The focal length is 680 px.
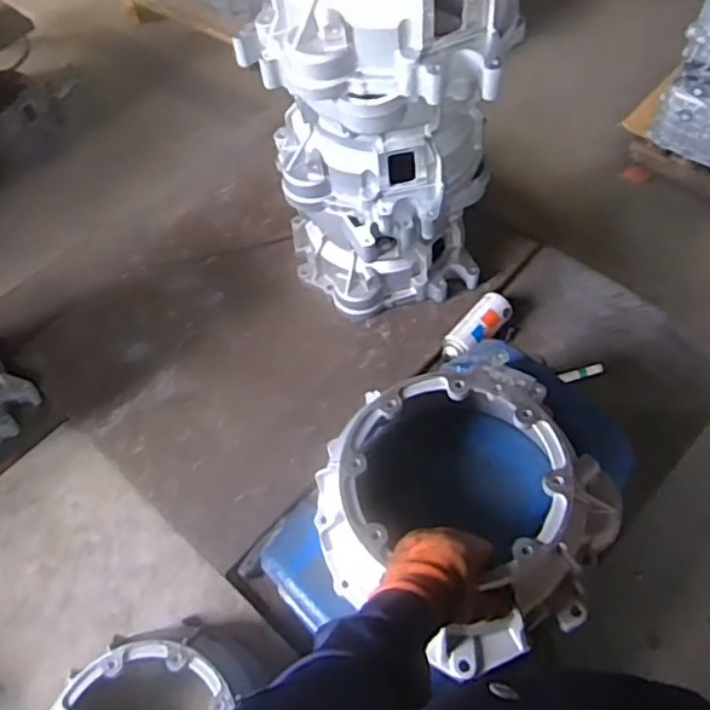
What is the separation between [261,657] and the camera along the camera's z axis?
38.90 inches

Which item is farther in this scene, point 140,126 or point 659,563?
point 140,126

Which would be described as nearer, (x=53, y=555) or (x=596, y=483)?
(x=596, y=483)

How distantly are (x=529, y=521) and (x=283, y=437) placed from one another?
0.500 meters

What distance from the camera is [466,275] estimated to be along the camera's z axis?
1315 millimetres

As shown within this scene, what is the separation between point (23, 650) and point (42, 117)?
2040 mm

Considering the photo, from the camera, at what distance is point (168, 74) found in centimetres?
258.1

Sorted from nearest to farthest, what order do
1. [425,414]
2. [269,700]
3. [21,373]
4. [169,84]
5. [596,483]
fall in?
[269,700] < [596,483] < [425,414] < [21,373] < [169,84]

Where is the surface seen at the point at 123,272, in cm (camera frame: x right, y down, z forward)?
(-49.2, -17.5, 144.8)

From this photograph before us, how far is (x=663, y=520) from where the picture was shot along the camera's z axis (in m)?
1.471

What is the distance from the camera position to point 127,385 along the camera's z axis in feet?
4.291

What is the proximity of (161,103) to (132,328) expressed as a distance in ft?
4.537

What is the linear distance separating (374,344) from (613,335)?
0.440 m

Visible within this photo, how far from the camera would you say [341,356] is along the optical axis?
3.950 ft

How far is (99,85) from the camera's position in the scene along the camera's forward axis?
2.601 metres

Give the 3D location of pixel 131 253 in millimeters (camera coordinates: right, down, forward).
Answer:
(-494, -224, 1499)

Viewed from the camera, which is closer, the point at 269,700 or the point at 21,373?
the point at 269,700

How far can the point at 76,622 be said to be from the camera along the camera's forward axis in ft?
3.377

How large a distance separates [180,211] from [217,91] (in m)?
0.930

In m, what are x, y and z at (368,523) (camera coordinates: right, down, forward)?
(0.014, 0.175, 0.710)

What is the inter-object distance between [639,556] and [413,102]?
42.00 inches

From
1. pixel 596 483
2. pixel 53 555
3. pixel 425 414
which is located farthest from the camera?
pixel 53 555

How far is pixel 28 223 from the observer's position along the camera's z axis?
1.956 meters
